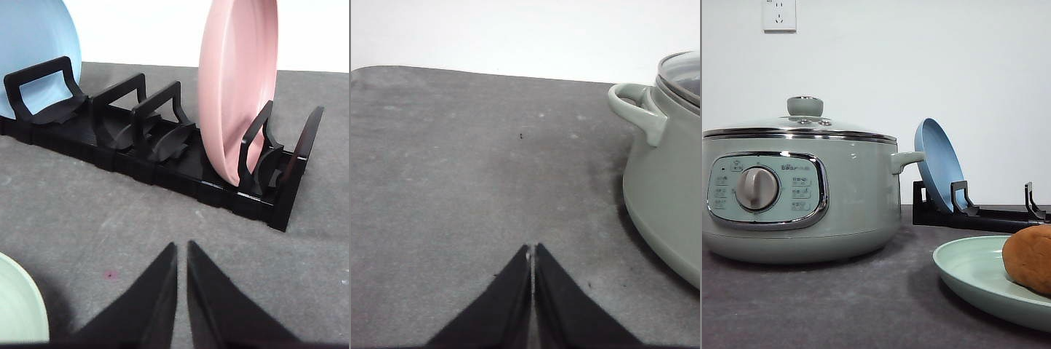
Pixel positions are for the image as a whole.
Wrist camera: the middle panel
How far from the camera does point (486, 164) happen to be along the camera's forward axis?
0.406 metres

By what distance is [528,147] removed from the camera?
45.1 centimetres

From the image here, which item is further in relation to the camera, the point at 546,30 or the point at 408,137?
the point at 546,30

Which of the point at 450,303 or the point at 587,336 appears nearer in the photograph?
the point at 587,336

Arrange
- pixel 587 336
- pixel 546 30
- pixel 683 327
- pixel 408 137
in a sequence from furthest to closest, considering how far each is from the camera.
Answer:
pixel 546 30
pixel 408 137
pixel 683 327
pixel 587 336

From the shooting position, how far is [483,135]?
18.56 inches

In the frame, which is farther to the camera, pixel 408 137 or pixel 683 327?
pixel 408 137

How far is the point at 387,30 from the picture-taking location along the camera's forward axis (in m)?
0.684

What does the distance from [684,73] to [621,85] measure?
6.9cm

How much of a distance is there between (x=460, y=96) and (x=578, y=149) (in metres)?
0.262

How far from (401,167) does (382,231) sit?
0.356 feet

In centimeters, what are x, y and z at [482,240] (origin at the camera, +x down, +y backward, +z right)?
(5.9, -29.6, -3.8)

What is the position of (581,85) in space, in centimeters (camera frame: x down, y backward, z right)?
(-18.8, -69.9, 12.0)

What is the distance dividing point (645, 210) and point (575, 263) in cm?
7.3

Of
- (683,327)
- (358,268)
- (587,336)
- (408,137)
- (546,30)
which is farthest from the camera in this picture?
(546,30)

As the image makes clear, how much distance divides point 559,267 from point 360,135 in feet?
1.392

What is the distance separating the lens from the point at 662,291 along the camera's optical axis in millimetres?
257

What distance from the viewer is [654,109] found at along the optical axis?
0.817ft

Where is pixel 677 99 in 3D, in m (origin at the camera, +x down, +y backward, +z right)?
(-0.052, -0.228, 0.106)

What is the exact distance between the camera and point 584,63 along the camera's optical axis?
70.2 cm

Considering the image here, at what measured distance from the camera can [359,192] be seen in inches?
13.59

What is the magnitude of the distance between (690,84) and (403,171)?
1.035 ft

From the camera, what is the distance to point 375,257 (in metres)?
0.274
